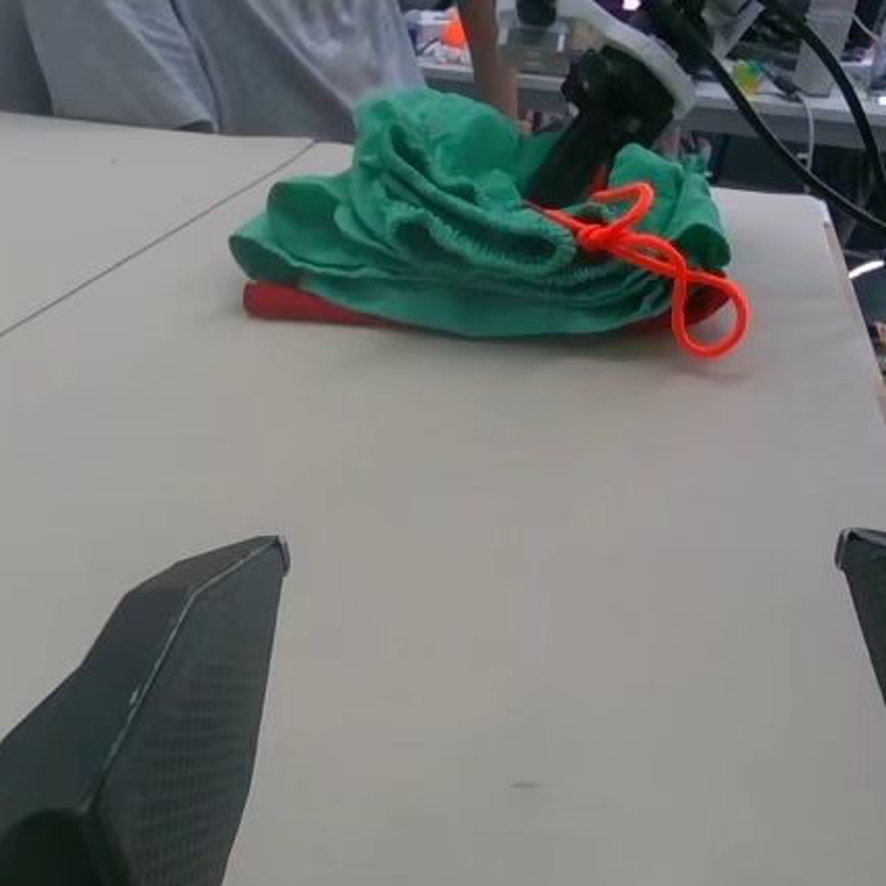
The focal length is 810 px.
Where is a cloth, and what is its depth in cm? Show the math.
Position in the image: (229, 66)
Endpoints: (44, 70), (419, 70)
Size in the image = 419 - 44 = 375 px
Physical size ≈ 37.0 cm
Depth = focal length × physical size / size in the image = 810 × 37.0 / 375 = 79.9 cm
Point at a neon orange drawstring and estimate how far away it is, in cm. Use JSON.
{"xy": [645, 252], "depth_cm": 35.4}
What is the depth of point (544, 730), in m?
0.200
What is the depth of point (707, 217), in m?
0.363
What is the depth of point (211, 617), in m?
0.076
